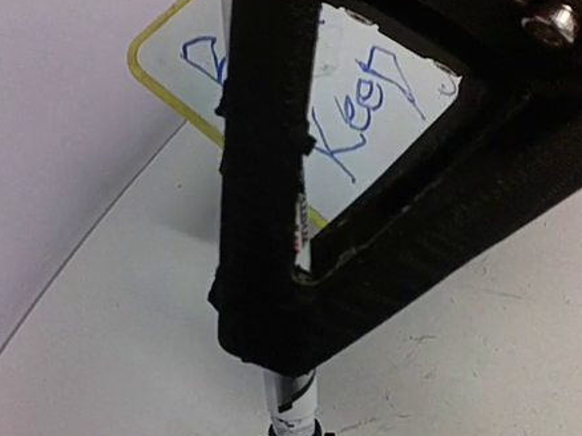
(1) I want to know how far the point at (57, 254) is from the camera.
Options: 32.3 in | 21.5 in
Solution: 21.5 in
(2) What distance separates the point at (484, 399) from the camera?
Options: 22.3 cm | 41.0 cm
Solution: 22.3 cm
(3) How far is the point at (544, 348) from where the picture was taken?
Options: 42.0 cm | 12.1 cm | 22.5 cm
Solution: 22.5 cm
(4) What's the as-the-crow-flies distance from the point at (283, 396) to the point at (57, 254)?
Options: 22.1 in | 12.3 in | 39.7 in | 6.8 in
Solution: 22.1 in
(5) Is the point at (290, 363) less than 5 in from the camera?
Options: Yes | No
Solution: Yes
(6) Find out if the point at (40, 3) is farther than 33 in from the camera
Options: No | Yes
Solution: No
